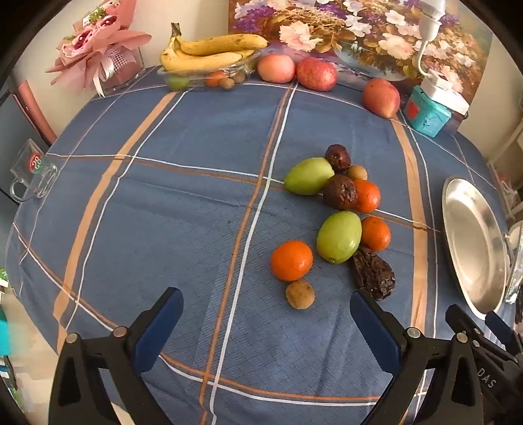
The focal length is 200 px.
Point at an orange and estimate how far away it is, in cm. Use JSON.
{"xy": [291, 260], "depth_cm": 15.8}
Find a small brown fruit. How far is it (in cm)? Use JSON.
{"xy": [300, 294], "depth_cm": 15.6}
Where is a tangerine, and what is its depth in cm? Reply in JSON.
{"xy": [369, 196], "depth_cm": 18.3}
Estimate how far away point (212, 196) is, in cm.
21.1
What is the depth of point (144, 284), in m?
0.172
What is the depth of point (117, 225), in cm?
19.5
